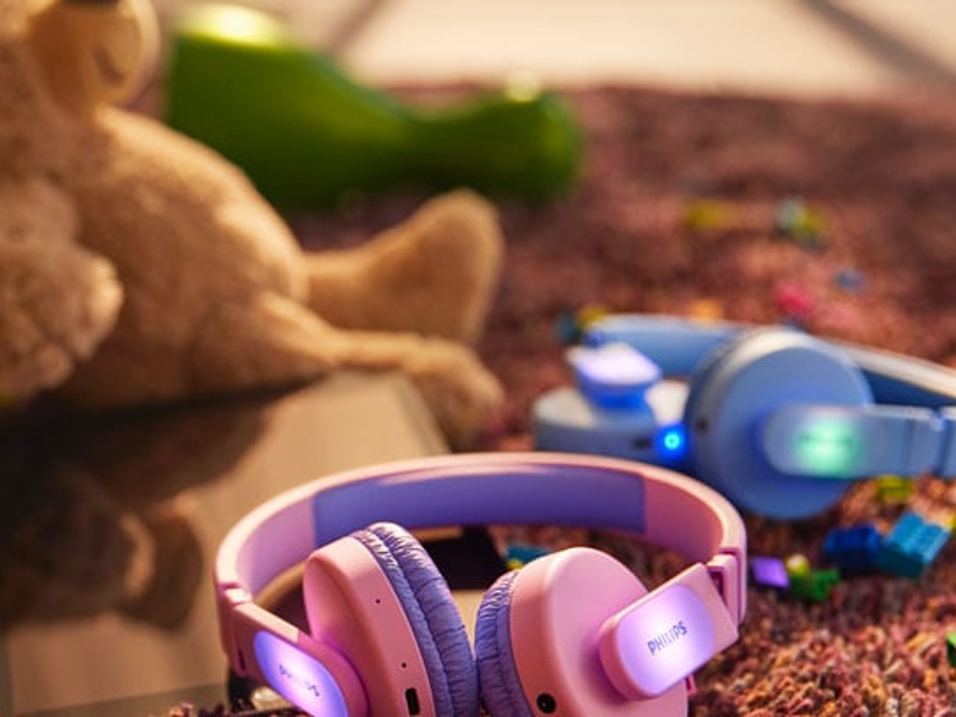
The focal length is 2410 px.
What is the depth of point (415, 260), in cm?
99.0
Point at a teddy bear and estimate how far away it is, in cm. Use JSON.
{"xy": [150, 220], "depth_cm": 91.7}
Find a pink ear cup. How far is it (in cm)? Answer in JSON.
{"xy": [570, 675], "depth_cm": 66.8}
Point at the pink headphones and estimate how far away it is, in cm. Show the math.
Location: (531, 621)
Edges: (220, 600), (737, 621)
Size in pixels = sqrt((737 - 220)**2 + (621 - 600)**2) = 517 px
Physical size ~ 14.8 cm
Distance = focal length * physical size / size in pixels = 2410 * 14.8 / 517 = 69.0 cm
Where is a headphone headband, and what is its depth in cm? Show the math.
Location: (478, 505)
Edges: (220, 552), (726, 505)
Size in pixels = sqrt((726 - 220)**2 + (552 - 505)**2) = 508 px
Physical size ~ 16.6 cm
Distance = focal length * physical size / size in pixels = 2410 * 16.6 / 508 = 78.8 cm
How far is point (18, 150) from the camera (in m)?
0.908
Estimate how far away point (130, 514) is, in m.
0.860
